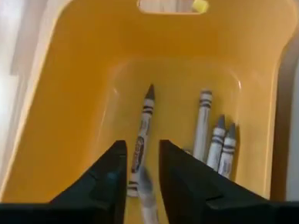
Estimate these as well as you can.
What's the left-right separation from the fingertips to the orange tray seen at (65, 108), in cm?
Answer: Left by 5.0 centimeters.
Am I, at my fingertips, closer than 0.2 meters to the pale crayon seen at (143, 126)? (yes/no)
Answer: Yes.
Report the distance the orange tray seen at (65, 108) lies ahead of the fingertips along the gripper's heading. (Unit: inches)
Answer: About 2.9 inches.
